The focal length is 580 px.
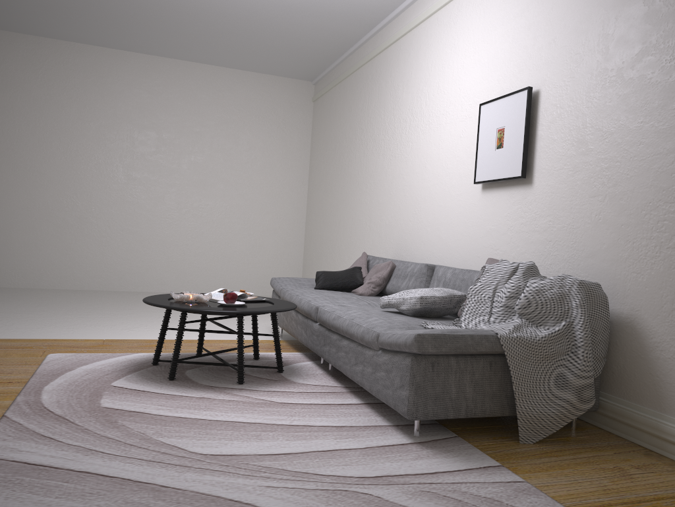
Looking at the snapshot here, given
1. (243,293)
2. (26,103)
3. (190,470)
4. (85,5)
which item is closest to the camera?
(190,470)

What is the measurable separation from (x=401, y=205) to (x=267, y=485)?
12.5ft

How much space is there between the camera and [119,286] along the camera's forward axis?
7.90 metres

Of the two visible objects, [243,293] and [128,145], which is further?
[128,145]

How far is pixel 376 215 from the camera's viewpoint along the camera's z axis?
611 centimetres

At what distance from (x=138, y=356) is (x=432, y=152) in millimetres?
2828

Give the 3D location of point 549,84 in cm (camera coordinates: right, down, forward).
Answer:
(116, -104, 358)

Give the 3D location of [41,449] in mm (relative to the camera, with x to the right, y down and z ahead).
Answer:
(-1208, 736, 2207)

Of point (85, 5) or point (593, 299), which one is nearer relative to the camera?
point (593, 299)

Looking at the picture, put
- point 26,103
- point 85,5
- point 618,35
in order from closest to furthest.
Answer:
point 618,35
point 85,5
point 26,103

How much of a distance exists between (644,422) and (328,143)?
5.90 metres

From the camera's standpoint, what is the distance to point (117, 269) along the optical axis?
25.9 ft

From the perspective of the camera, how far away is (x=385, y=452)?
2.42 meters

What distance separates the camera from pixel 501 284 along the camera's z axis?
3.09m

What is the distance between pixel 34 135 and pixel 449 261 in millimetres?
5867

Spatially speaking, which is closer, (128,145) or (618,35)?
(618,35)

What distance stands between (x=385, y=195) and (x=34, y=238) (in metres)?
4.75

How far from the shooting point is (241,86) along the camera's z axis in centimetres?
835

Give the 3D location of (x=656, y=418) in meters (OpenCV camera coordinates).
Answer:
(1.36, 0.76, 2.69)

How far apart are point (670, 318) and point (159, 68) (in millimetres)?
7296

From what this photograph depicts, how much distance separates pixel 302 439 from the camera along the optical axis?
2510 millimetres

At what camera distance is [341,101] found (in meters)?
7.44

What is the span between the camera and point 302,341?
4.24m
